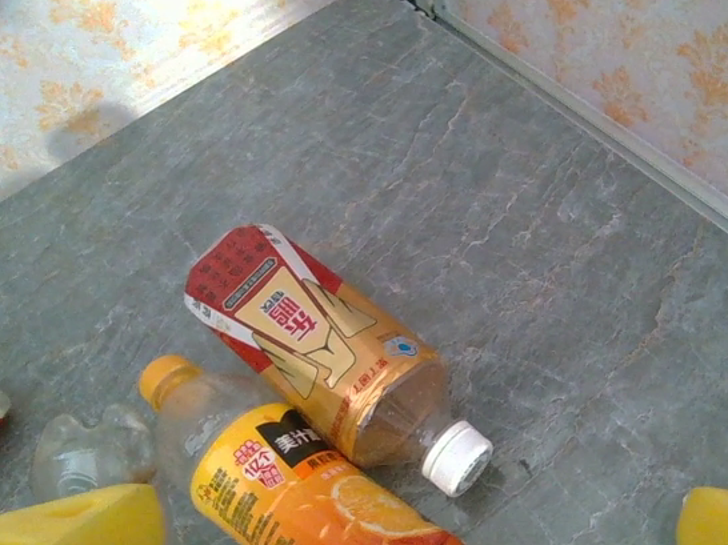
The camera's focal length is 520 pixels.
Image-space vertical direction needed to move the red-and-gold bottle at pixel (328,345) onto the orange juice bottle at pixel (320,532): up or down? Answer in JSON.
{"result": "down"}
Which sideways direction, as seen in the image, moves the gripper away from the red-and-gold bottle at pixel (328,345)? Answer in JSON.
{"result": "right"}
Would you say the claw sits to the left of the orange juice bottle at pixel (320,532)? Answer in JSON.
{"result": false}
